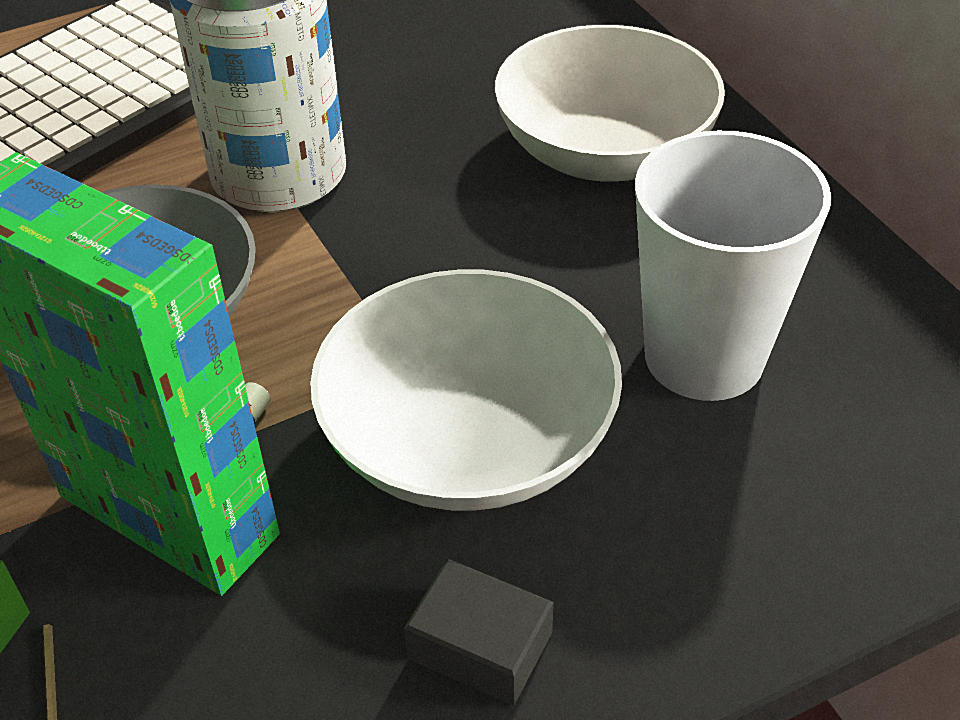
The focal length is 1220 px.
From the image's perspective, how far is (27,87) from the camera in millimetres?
740

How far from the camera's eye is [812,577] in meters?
0.509

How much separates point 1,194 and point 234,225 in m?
0.195

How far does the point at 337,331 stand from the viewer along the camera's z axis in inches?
21.90

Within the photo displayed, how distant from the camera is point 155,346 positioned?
0.405m

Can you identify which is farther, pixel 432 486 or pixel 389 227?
pixel 389 227

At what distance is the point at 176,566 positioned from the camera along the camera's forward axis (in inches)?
20.29

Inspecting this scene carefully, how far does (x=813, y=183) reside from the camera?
0.530 m

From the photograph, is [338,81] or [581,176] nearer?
[581,176]

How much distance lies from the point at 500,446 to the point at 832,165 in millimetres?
424

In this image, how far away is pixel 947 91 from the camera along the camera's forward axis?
2.399 feet

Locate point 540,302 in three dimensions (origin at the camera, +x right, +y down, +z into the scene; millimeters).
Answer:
(29, -27, 578)

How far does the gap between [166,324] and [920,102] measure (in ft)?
1.757

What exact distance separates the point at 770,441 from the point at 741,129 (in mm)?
242

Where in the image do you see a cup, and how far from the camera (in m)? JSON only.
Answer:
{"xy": [720, 288], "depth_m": 0.513}

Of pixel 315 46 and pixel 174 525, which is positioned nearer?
pixel 174 525

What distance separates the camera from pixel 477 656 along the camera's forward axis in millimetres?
458

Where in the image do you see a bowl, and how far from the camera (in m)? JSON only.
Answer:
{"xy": [466, 388], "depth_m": 0.581}

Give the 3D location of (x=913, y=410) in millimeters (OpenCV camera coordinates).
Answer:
(203, 24, 571)
